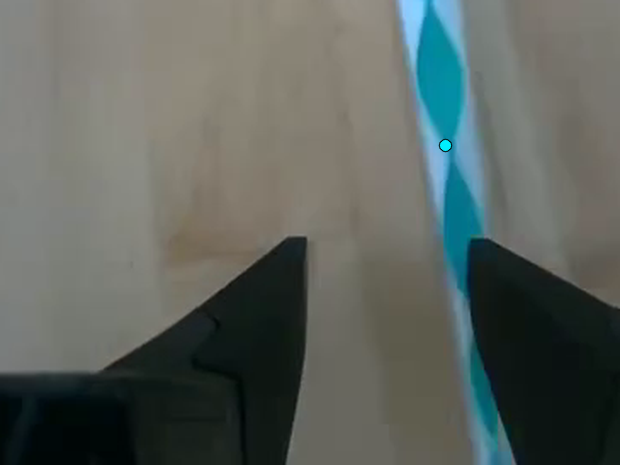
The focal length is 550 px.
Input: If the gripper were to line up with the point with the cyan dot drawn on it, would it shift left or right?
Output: Right.
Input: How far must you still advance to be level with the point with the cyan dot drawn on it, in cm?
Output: Roughly 2.2 centimeters.
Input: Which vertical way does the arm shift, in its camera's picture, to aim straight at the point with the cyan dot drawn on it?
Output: Up.
